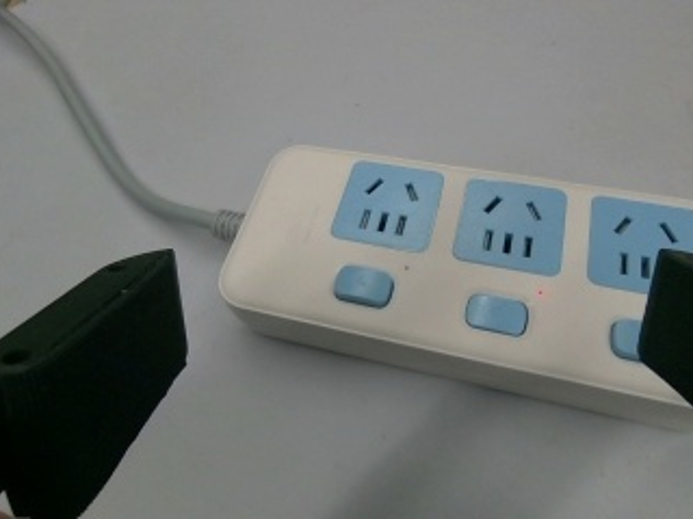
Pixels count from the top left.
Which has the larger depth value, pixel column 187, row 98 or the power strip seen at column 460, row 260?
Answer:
pixel column 187, row 98
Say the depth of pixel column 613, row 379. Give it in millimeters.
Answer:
126
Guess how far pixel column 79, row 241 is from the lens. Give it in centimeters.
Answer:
21.7
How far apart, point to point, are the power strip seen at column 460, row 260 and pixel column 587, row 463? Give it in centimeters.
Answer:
7.6
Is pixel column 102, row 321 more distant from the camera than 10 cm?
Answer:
No.
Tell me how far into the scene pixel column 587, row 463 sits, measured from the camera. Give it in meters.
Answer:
0.143
